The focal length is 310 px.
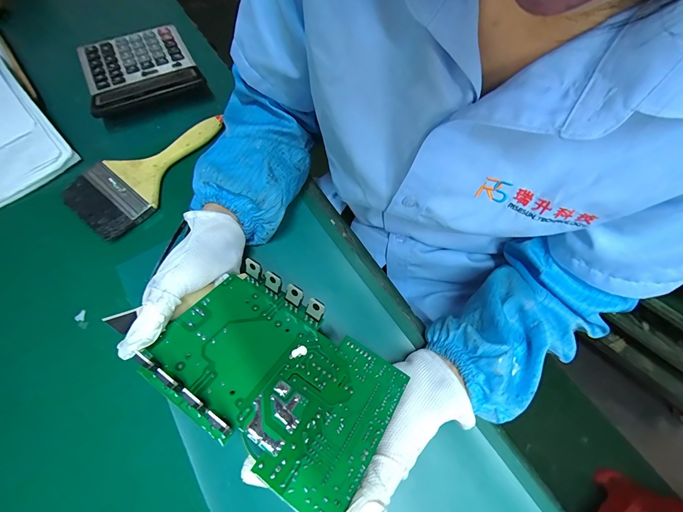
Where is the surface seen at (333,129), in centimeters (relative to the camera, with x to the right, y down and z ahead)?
(-0.6, -10.5, 25.6)

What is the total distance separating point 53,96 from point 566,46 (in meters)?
0.73

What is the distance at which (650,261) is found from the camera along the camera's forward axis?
244 mm

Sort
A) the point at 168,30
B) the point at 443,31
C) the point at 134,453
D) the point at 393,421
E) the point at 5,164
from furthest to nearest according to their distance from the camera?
1. the point at 168,30
2. the point at 134,453
3. the point at 5,164
4. the point at 393,421
5. the point at 443,31

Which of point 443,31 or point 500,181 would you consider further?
point 500,181

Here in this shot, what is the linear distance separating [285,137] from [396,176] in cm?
16.7

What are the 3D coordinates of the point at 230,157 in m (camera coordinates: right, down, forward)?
(-0.113, -0.100, 0.315)

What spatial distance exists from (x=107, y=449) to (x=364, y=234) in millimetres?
447

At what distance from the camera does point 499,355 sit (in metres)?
0.25

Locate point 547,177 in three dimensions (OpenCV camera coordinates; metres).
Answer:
(0.146, -0.056, 0.220)

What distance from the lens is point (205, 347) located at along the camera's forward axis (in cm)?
23.8

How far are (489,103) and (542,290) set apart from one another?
20.4 centimetres

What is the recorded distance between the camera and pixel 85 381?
393 millimetres

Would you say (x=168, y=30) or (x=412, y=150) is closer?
(x=412, y=150)

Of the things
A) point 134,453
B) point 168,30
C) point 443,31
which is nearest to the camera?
point 443,31

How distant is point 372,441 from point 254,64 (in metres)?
0.35

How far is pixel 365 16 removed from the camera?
200 mm

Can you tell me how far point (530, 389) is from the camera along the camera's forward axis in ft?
0.92

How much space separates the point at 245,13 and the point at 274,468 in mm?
367

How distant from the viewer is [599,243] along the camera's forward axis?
0.26m

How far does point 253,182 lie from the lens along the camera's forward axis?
1.015 ft

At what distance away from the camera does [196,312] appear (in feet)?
0.83

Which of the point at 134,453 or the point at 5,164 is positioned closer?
the point at 5,164
